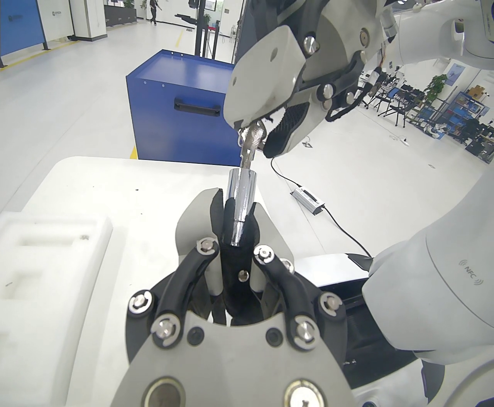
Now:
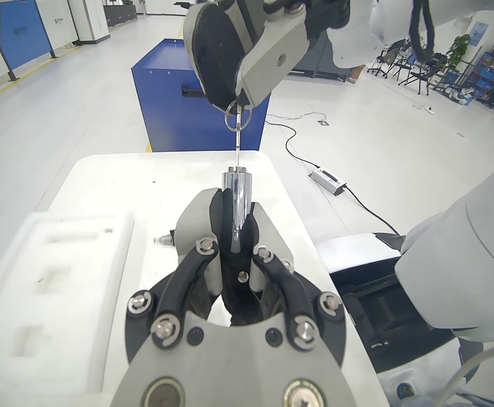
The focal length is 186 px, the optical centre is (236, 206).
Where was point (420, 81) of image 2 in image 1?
[398, 114]
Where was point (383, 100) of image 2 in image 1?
[363, 128]
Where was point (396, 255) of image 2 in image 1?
[365, 276]
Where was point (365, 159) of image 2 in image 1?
[343, 182]
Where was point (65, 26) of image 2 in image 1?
[62, 20]
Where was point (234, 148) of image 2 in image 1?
[220, 162]
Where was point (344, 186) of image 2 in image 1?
[322, 206]
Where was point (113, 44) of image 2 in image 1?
[109, 44]
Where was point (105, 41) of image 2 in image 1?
[101, 40]
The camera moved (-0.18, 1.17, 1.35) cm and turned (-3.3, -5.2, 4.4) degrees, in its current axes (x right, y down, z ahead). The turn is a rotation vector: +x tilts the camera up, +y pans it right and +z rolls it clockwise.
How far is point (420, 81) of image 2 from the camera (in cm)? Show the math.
Same point in image 1: (398, 114)
Lens distortion: too large to triangulate
Depth by eye ≈ 441.1 cm
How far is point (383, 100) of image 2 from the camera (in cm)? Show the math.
Same point in image 1: (363, 128)
Lens distortion: too large to triangulate
Depth by eye ≈ 339.8 cm
